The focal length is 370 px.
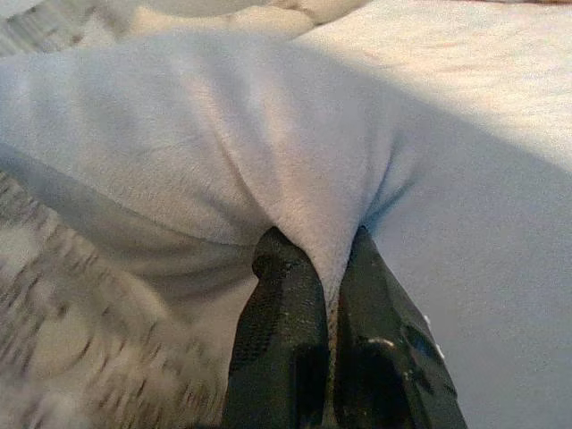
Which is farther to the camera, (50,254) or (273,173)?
(50,254)

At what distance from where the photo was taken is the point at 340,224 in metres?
0.074

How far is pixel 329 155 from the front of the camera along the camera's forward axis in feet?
0.288

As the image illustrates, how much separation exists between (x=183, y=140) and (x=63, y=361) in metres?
0.111

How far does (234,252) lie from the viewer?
0.322 ft

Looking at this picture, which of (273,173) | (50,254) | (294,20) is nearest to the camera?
(273,173)

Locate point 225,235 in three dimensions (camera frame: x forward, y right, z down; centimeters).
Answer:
(9.3, -1.6, 0.5)

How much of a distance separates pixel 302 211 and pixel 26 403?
124 millimetres

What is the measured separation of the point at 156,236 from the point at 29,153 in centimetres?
4.5

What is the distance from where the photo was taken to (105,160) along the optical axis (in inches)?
3.88

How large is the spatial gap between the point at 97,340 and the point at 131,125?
0.374 feet

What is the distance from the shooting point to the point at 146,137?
10.2cm

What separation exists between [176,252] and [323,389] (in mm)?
57

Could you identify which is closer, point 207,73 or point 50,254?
point 207,73

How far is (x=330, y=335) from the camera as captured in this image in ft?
0.215

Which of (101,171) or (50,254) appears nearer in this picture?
(101,171)

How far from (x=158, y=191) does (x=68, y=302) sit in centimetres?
11.0

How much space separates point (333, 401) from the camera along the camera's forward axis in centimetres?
6.8

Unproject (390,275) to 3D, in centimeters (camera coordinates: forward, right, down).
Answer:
(6.9, 1.9, 1.1)

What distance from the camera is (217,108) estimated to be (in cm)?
10.4

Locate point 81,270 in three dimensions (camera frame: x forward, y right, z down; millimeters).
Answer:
(189, -108, 28)

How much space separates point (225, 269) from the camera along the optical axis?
11.0 cm

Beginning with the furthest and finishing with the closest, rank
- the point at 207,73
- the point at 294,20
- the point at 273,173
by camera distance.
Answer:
the point at 294,20, the point at 207,73, the point at 273,173
